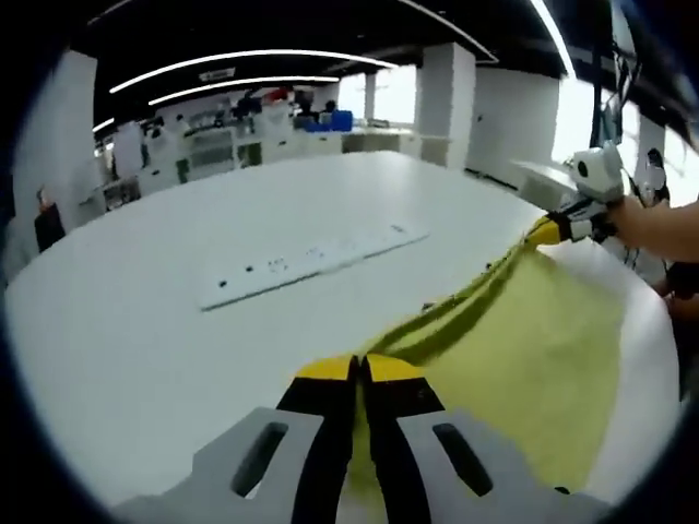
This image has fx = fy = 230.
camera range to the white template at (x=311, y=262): 24 centimetres
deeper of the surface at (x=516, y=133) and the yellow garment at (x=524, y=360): the surface at (x=516, y=133)
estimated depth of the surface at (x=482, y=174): 408 centimetres
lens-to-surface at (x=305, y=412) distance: 6 centimetres
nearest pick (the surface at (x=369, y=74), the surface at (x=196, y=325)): the surface at (x=196, y=325)
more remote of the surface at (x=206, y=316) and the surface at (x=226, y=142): the surface at (x=226, y=142)
